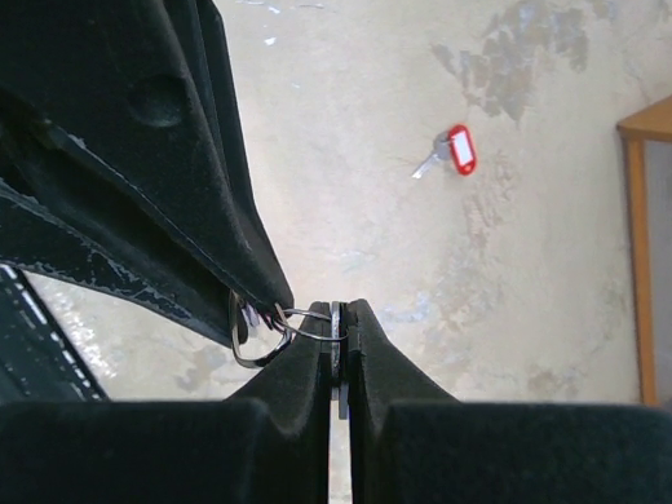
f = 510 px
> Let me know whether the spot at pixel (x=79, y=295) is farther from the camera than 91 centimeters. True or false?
False
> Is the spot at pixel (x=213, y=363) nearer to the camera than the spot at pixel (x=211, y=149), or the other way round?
It's the spot at pixel (x=211, y=149).
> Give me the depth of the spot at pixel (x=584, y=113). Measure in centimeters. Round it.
Roughly 51 centimeters from the viewpoint.
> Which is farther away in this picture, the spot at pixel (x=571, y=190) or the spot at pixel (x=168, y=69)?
The spot at pixel (x=571, y=190).
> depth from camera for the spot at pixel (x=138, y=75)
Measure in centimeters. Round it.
The depth is 6 centimeters.
